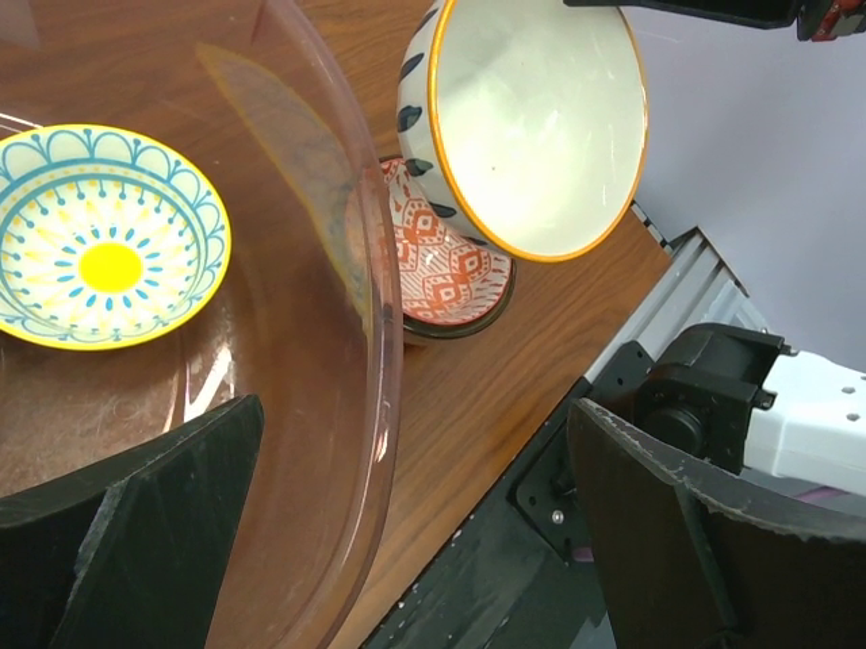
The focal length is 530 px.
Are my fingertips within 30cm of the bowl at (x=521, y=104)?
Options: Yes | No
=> Yes
